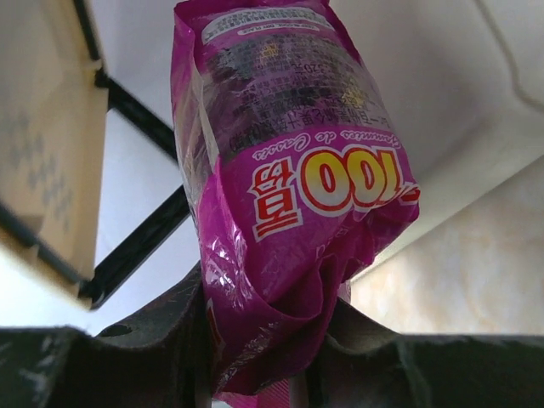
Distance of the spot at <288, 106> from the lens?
Approx. 8.8 centimetres
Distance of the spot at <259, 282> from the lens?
Approx. 7.2 centimetres
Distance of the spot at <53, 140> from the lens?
Approx. 25.2 centimetres
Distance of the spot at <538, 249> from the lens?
Approx. 14.2 centimetres
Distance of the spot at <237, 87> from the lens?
Approx. 9.3 centimetres
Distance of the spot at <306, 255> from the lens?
Approx. 7.3 centimetres
